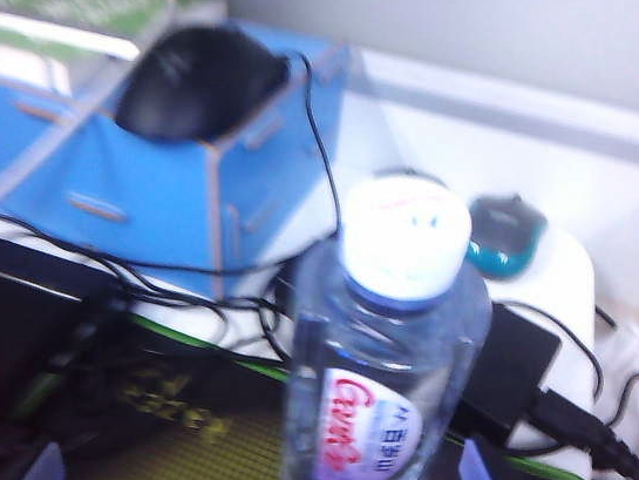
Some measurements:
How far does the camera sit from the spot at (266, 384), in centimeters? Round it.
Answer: 31 cm from the camera.
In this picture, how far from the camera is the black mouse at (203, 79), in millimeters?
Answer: Somewhere near 291 mm.
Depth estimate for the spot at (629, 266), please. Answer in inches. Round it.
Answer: About 17 in from the camera.
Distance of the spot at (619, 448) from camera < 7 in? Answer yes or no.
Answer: No
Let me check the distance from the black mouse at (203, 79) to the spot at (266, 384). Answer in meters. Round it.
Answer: I'd say 0.17 m.
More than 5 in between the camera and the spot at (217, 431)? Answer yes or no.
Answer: Yes
